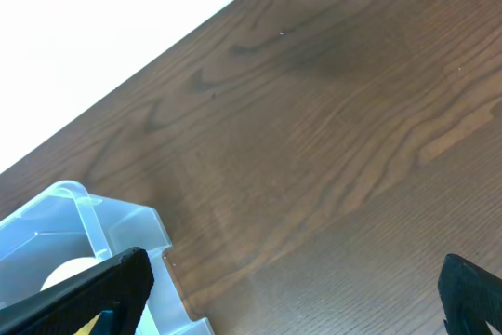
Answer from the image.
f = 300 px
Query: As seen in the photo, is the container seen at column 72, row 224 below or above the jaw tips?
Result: Above
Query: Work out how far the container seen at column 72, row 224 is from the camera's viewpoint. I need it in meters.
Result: 0.366 meters
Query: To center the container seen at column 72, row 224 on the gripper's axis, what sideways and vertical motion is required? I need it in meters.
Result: Left: 0.270 meters / down: 0.146 meters
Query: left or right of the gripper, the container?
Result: Left
